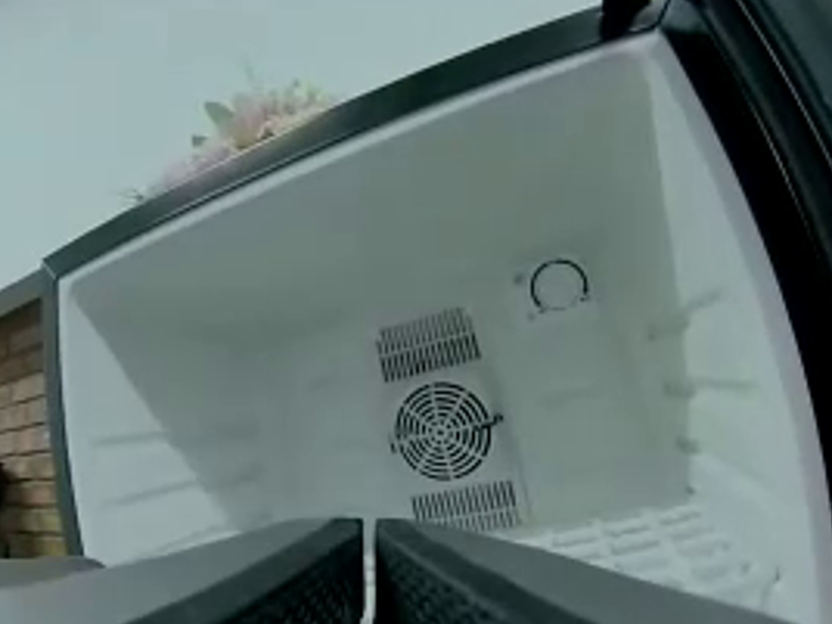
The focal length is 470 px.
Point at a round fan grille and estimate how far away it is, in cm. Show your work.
Position in the image: (445, 426)
Endpoints: (399, 410), (485, 453)
Size in pixels = √((485 - 399)² + (453 - 410)²) = 96 px
Actual size ≈ 8.4 cm
Distance from the camera = focal length × actual size / size in pixels = 470 × 8.4 / 96 = 41.1 cm
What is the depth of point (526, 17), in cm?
54.0
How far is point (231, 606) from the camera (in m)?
0.07
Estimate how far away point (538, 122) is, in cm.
21.1
